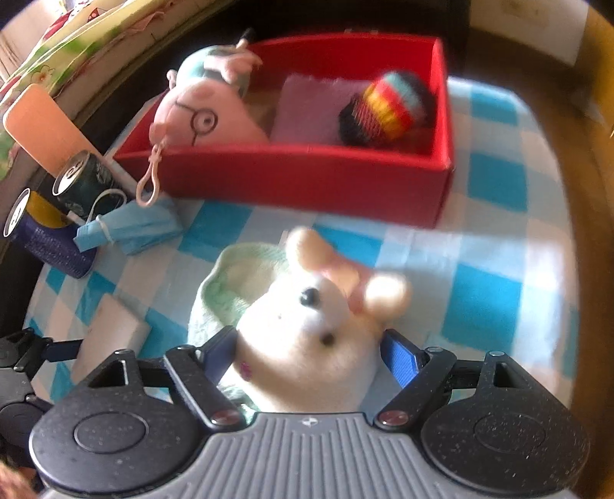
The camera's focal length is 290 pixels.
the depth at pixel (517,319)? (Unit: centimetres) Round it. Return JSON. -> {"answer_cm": 15}
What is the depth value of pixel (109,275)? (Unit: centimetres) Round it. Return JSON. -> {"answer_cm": 24}
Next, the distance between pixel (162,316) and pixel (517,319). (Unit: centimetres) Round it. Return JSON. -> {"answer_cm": 27}
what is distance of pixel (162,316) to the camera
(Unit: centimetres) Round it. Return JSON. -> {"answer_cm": 21}
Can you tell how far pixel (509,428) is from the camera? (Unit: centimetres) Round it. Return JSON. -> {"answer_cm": 4}
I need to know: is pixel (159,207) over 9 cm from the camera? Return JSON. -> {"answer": true}
